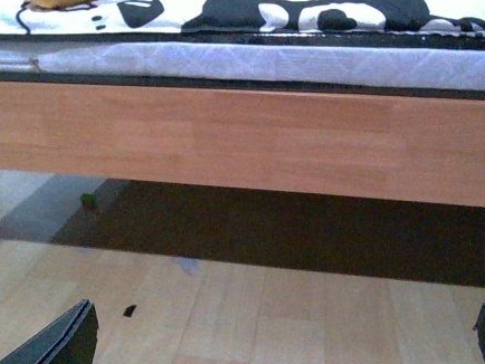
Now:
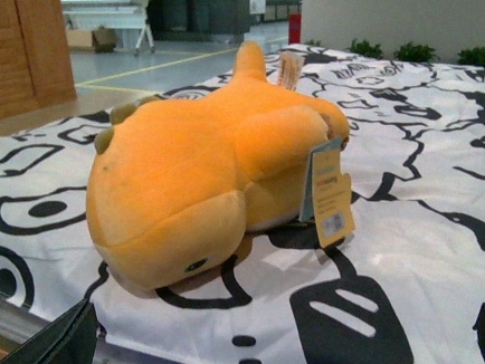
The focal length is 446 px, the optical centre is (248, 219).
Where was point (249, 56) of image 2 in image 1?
out of view
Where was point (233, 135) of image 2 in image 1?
out of view
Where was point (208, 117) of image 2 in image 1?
out of view
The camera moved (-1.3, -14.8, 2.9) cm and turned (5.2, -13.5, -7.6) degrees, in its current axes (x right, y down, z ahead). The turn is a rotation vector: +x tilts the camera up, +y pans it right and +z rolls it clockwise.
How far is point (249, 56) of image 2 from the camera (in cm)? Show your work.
Match in image 1: out of view, so can't triangulate
Estimated depth ≈ 42.2 cm
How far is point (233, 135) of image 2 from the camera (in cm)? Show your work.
Match in image 1: out of view, so can't triangulate
Estimated depth ≈ 32.6 cm
